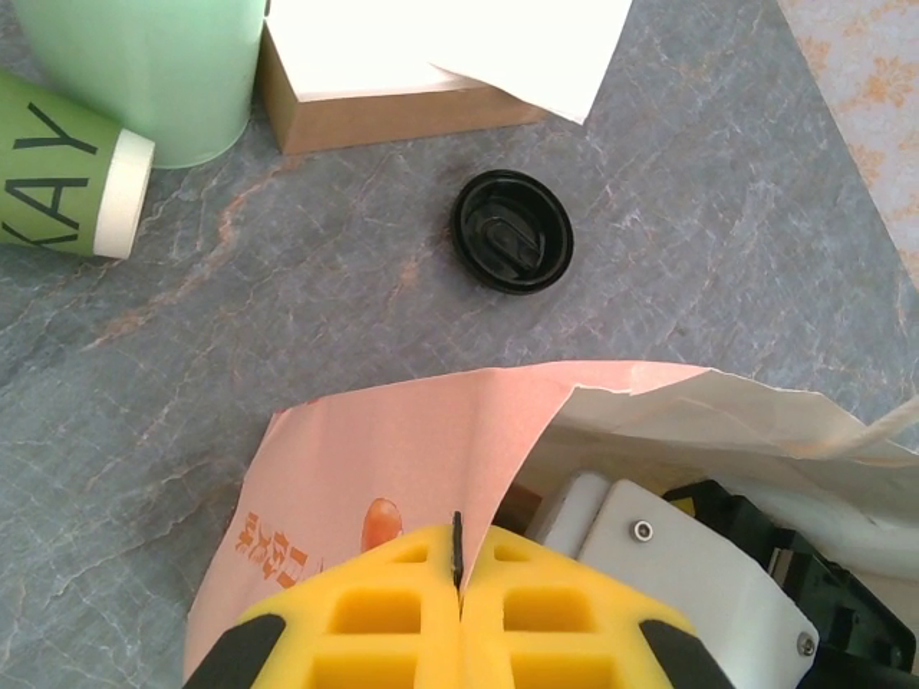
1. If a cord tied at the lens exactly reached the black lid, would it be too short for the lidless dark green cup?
no
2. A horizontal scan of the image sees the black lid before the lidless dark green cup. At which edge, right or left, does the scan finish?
left
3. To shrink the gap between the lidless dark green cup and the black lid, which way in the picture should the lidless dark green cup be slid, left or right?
right
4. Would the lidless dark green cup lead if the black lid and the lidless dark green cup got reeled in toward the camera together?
yes
